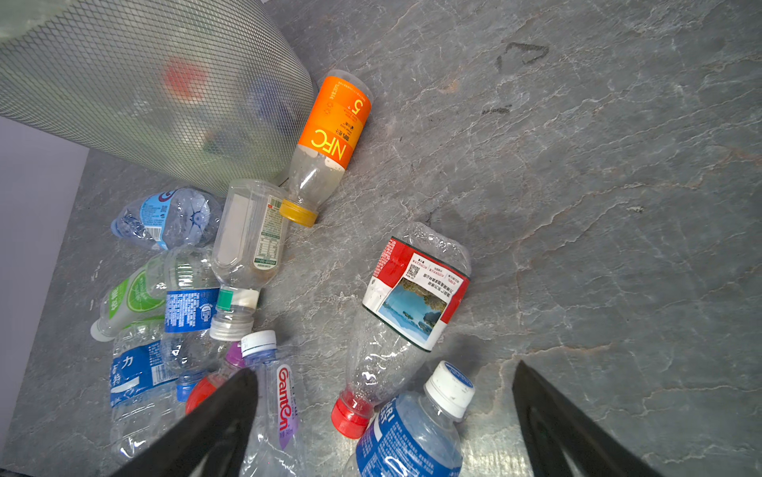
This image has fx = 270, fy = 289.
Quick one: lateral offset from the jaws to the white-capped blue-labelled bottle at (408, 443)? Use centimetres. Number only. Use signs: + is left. -1.7
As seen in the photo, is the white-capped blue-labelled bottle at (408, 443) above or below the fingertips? below
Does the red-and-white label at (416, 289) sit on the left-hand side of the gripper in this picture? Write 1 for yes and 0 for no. 0
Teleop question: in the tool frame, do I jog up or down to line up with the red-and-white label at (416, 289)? down
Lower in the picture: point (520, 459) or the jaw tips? point (520, 459)
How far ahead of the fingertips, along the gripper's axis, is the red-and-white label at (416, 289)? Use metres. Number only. 0.113
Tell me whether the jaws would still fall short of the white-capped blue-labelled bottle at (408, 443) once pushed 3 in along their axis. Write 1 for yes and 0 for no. 0
